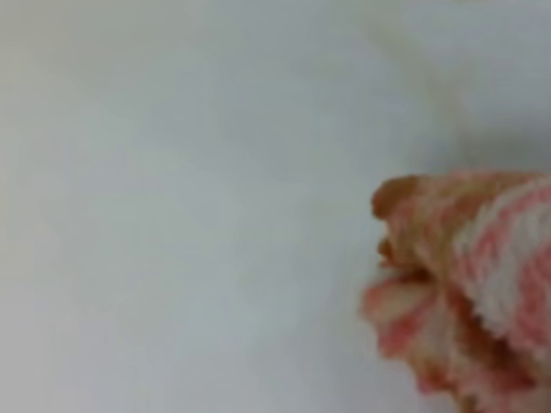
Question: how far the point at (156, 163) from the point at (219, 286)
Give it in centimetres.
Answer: 3.5 cm

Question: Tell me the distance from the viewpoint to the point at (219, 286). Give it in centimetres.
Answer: 21.2 cm

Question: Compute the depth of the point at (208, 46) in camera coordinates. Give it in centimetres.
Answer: 22.8 cm

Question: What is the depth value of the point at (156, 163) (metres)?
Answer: 0.221 m

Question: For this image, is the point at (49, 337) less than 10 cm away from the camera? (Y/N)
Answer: N

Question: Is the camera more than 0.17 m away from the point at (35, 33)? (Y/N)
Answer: Y

